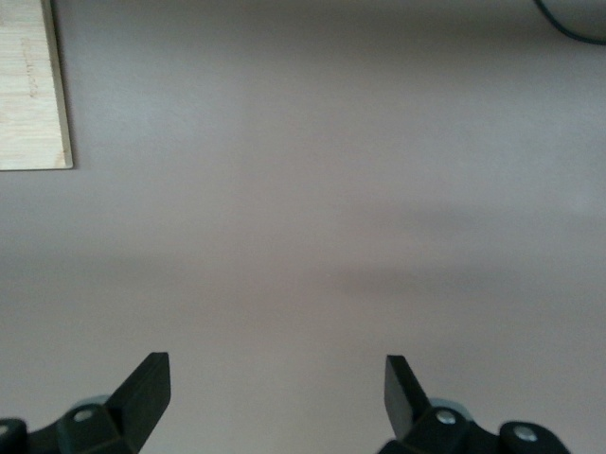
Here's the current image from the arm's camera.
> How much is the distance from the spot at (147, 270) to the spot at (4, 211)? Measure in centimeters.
20.6 cm.
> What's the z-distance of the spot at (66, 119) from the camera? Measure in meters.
0.467 m.
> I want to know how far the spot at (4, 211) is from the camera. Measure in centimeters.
49.4 cm.
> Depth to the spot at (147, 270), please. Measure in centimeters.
51.6 cm.
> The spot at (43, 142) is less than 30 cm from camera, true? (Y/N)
N.
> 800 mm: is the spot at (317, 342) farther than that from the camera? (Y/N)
N.
